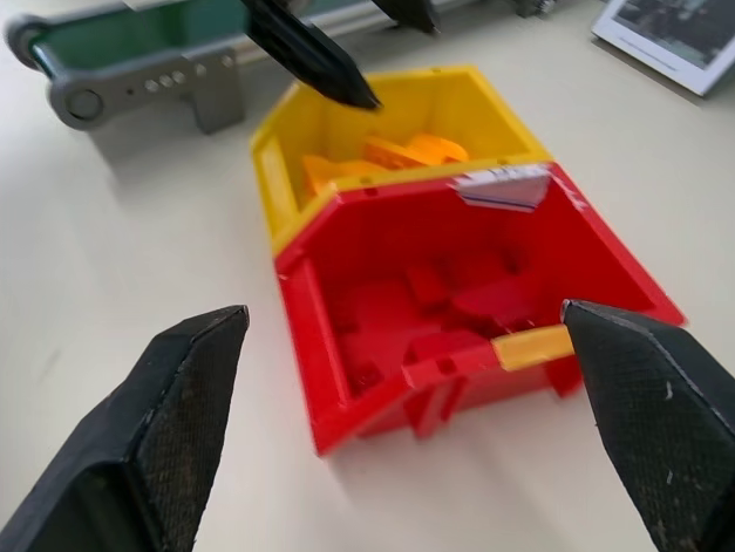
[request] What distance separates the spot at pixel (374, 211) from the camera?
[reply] Approx. 25.0 centimeters.
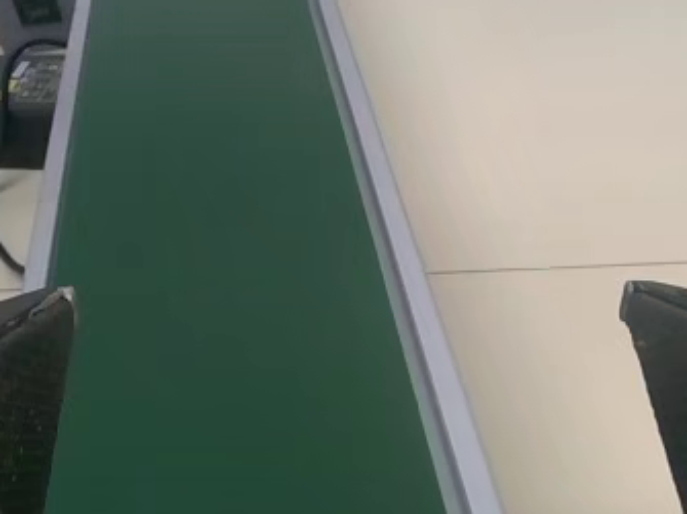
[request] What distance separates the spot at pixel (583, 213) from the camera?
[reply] Approx. 31.5 centimeters.
